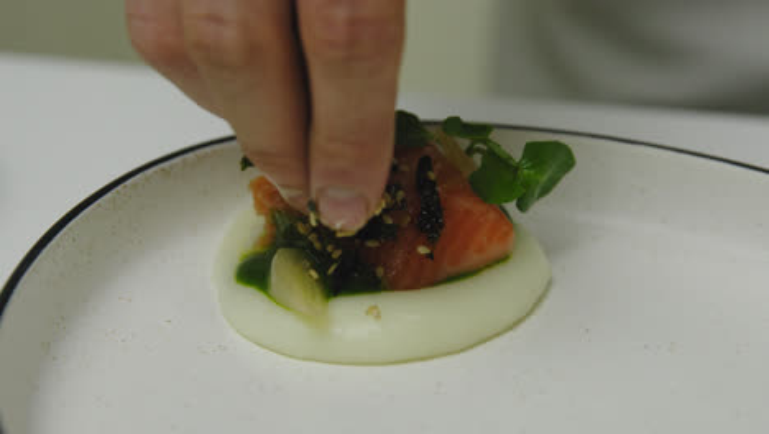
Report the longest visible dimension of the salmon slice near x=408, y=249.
7.7 cm

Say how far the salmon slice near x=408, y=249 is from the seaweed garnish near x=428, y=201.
1.5 cm

